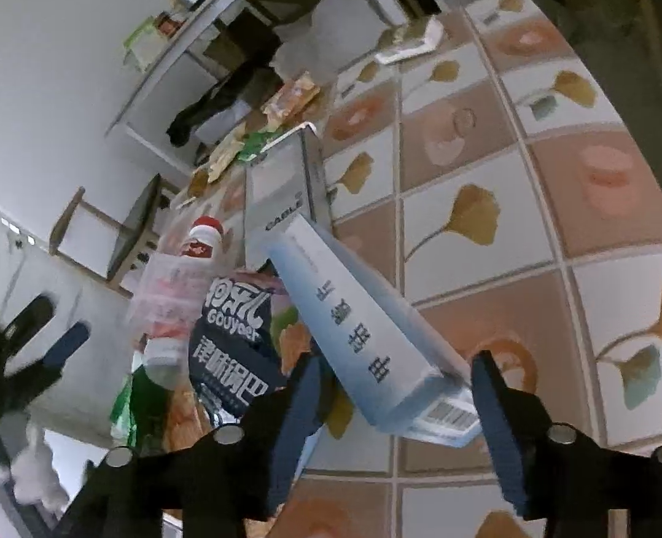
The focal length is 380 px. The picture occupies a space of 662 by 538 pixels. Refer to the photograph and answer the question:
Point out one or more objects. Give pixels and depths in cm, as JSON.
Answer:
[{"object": "worktop", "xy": [508, 161], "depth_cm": 21.7}, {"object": "pale blue rectangular carton", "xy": [366, 333], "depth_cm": 13.4}]

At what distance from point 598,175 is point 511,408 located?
16.7 centimetres

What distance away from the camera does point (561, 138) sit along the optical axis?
0.198 m

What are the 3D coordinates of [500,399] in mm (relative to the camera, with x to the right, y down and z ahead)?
(42, 33, 84)

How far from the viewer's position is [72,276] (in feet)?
5.544

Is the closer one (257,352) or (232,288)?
(257,352)

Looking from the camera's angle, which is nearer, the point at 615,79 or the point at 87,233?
the point at 615,79

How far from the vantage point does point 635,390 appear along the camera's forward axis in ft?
0.373

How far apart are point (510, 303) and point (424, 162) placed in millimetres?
142

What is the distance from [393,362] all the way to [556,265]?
0.107 meters

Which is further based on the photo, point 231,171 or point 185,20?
point 185,20

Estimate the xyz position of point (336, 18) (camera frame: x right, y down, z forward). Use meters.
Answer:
(-0.019, -0.949, 1.209)

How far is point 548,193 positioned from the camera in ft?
0.613

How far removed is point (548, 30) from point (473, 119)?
14.3 cm

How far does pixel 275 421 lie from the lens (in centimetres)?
8.5

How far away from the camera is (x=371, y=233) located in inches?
10.73

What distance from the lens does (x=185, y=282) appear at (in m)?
0.334

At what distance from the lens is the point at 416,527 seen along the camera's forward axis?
0.147m
